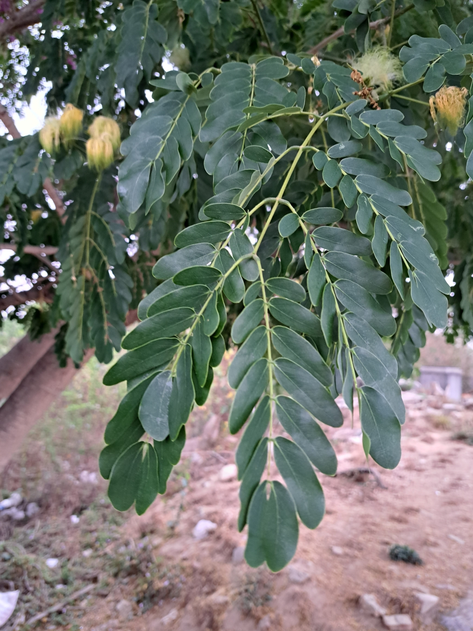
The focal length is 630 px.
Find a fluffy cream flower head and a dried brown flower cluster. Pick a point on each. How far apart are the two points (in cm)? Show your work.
Fluffy cream flower head: pixel (379, 67), depth ≈ 42.3 cm
Dried brown flower cluster: pixel (364, 89), depth ≈ 38.9 cm
Offset in the image plane ≈ 3.2 cm
Depth offset = 42.3 - 38.9 = 3.4 cm
Total distance = sqrt(offset in the image plane^2 + depth offset^2) = sqrt(3.2^2 + 3.4^2) = 4.7 cm
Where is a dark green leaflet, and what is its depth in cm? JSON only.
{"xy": [271, 527], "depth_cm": 27.2}
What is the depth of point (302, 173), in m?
0.51
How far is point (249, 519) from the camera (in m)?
0.28
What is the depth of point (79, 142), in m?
0.60
